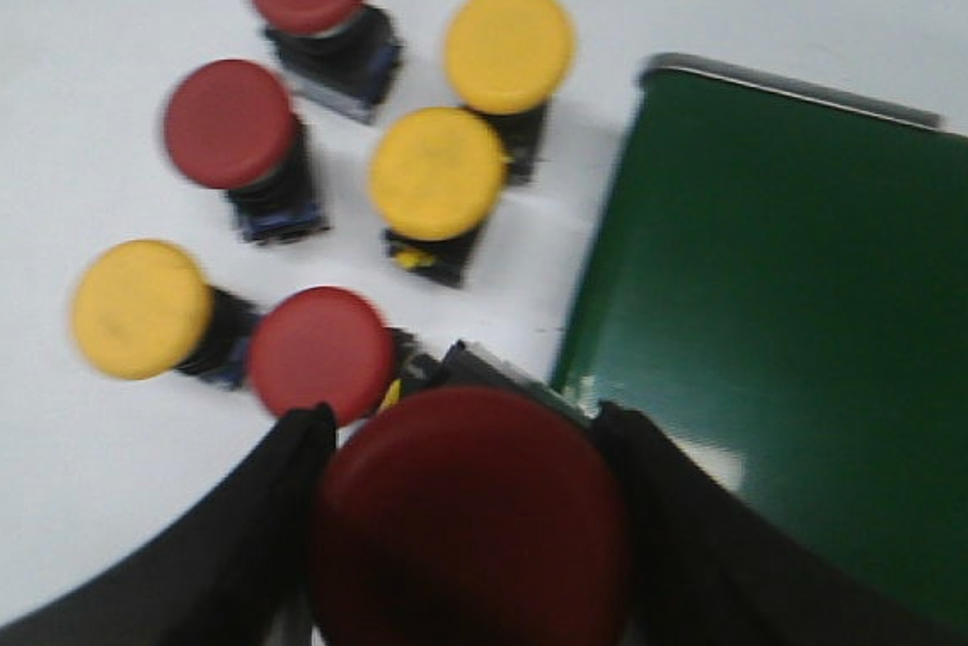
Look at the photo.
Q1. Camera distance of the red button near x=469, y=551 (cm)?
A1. The depth is 9.6 cm.

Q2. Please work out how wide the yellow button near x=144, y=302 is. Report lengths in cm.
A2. The yellow button near x=144, y=302: about 3.8 cm.

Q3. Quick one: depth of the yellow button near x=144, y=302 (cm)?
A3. About 22.6 cm.

